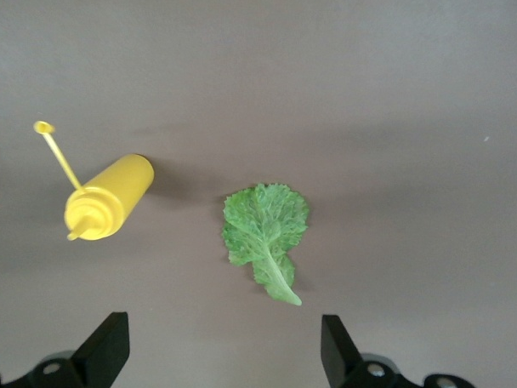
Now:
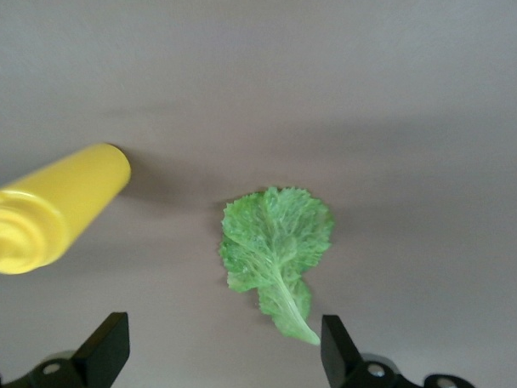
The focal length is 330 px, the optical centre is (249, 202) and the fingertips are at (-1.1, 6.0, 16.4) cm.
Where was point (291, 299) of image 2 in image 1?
[278, 270]
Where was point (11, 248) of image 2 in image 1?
[93, 222]
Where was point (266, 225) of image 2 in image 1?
[257, 212]
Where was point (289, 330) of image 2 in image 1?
[277, 294]
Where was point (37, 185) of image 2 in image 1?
[103, 183]
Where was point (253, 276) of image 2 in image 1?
[248, 253]
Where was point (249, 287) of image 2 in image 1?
[245, 261]
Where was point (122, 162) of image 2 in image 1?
[148, 168]
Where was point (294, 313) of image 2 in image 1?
[281, 281]
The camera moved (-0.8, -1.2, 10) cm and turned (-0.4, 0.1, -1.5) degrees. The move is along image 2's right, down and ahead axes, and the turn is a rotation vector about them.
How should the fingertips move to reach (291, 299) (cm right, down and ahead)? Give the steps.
Same point in image 1: (278, 270)
Lens distortion: small
With the camera's turn undone = (278, 270) rotated by (0.4, -0.1, 1.5) degrees = (276, 268)
Shift in y = 268 - 299 = -31 px
Pixels from centre = 268 - 202 = 66 px
Depth = (focal length × move down - pixels from centre × move ahead) / shift = (330 × (-1.2) - 66 × 10) / (-31) = (-396 - 660) / (-31) = -1056 / (-31) = 34.1 cm
Right of the camera = (x - centre x) × depth / focal length = (291 - 249) × 34.1 / 330 = 4.3 cm
Down from the camera = (y - centre y) × depth / focal length = (299 - 202) × 34.1 / 330 = 10.0 cm
Offset = (right, down, depth) - fingertips = (4.3, 10.0, 34.1) - (-1.1, 6.0, 16.4) = (5.4, 4.0, 17.7) cm
Between the fingers? no
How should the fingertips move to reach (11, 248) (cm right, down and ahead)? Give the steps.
Same point in image 1: (93, 222)
Lens distortion: small
With the camera's turn undone = (93, 222) rotated by (0.4, -0.1, 1.5) degrees = (92, 216)
Shift in x = 92 - 11 = 81 px
Pixels from centre = 92 - 249 = -157 px
Depth = (focal length × move right - pixels from centre × move ahead) / shift = (330 × (-0.8) - (-157) × 10) / 81 = (-264 - (-1570)) / 81 = 1306 / 81 = 16.1 cm
Right of the camera = (x - centre x) × depth / focal length = (11 - 249) × 16.1 / 330 = -11.6 cm
Down from the camera = (y - centre y) × depth / focal length = (248 - 202) × 16.1 / 330 = 2.2 cm
Offset = (right, down, depth) - fingertips = (-11.6, 2.2, 16.1) - (-1.1, 6.0, 16.4) = (-10.5, -3.8, -0.3) cm
Between the fingers? no
